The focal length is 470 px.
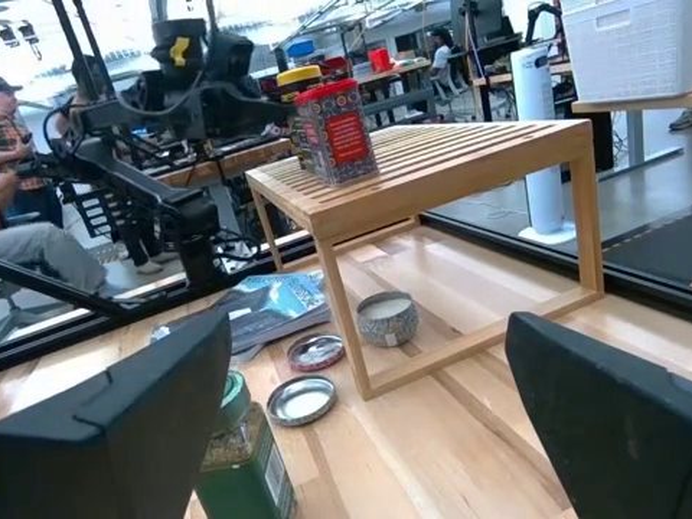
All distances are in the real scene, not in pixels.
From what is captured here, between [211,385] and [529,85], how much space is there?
2.48 meters

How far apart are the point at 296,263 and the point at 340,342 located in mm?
314

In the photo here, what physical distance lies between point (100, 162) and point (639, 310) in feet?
2.54

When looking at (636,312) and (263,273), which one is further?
(263,273)

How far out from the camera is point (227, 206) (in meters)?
2.28

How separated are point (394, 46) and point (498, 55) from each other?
1.03 m

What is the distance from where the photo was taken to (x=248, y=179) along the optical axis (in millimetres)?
657

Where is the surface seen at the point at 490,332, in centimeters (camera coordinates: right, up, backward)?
(13.1, -6.6, -43.0)

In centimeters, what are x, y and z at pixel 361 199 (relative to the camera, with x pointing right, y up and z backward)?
(1.1, 4.4, -34.3)

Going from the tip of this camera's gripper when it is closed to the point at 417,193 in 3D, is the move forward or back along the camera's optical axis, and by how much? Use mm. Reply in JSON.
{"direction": "forward", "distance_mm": 247}

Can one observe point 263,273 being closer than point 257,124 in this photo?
No

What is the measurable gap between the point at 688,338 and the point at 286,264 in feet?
1.81

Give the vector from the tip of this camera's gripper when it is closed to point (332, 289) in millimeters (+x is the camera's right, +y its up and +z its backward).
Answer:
(-17, -4, -250)

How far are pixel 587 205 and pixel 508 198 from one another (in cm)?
323.3

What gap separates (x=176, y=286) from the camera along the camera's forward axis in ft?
2.49

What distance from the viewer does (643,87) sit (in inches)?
41.84

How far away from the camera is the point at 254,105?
19.87 inches

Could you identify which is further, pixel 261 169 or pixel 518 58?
pixel 518 58

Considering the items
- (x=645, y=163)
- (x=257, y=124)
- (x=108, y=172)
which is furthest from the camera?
(x=645, y=163)

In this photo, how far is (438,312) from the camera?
499mm

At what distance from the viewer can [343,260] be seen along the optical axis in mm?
715

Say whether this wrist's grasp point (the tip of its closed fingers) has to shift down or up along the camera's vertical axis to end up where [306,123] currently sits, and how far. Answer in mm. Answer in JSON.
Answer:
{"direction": "up", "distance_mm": 138}

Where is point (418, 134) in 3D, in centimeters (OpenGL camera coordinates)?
(8.6, 14.9, -56.0)

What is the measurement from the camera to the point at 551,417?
9.2 cm

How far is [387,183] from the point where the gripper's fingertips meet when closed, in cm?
26.3

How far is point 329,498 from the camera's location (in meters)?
0.31

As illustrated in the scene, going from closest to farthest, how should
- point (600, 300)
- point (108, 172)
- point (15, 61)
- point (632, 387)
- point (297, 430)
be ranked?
point (632, 387), point (297, 430), point (600, 300), point (108, 172), point (15, 61)
